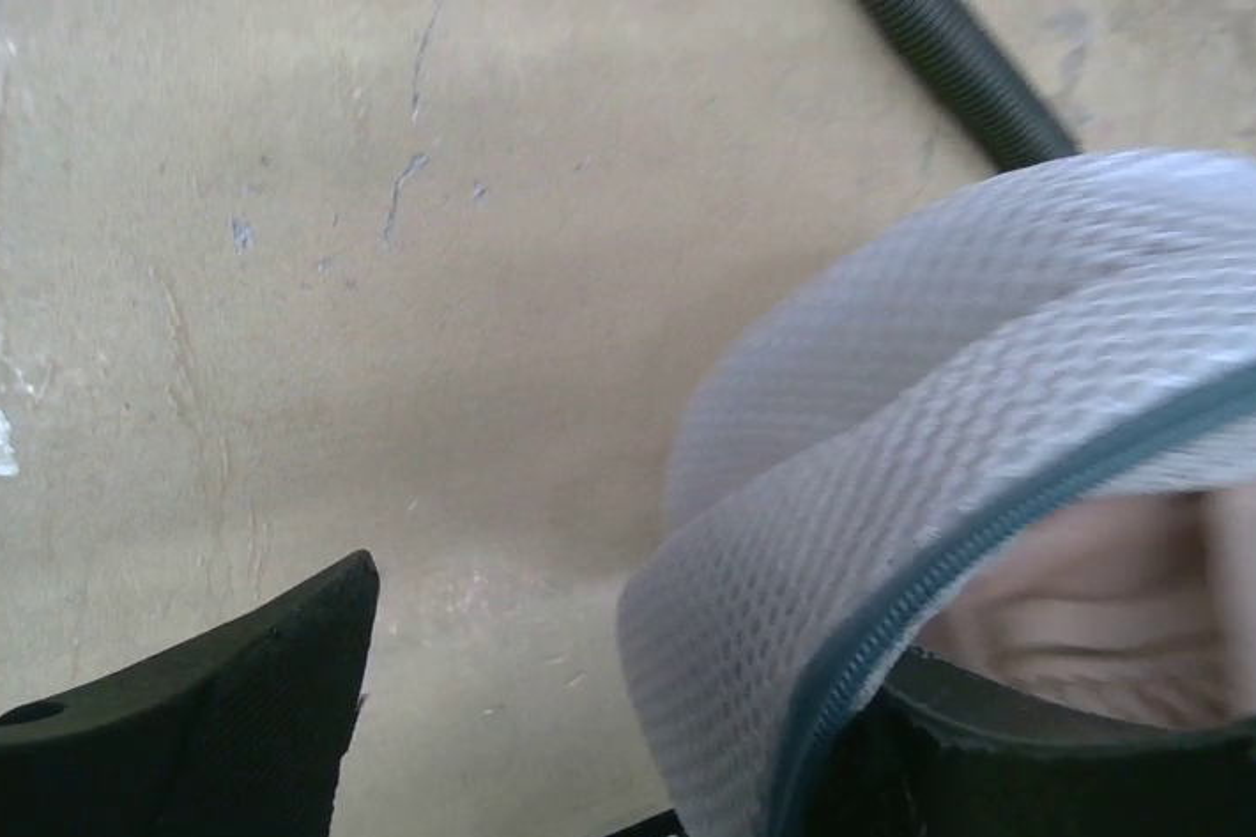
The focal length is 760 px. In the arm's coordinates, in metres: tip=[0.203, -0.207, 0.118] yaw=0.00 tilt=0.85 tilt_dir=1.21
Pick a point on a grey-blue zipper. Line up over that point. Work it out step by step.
Grey-blue zipper: at (1251, 390)
Where the gripper would land: (450, 495)
Offset right in the image ≈ 0.042 m
Offset up in the image ≈ 0.033 m
Image right, in the arm's axes = (cos(yaw), sin(yaw)) = (cos(0.00), sin(0.00)) = (1.000, 0.000)
Image up, in the arm's axes = (-sin(yaw), cos(yaw)) = (0.000, 1.000)
Move = offset right * image right + offset up * image up = 0.042 * (1.000, 0.000) + 0.033 * (0.000, 1.000) = (0.042, 0.033) m
Target = tip + move = (0.203, -0.207) + (0.042, 0.033) = (0.245, -0.174) m
Length of the move = sqrt(0.042^2 + 0.033^2) = 0.053 m
Lined up before moving (within 0.02 m)? 0.053 >= 0.02, so no
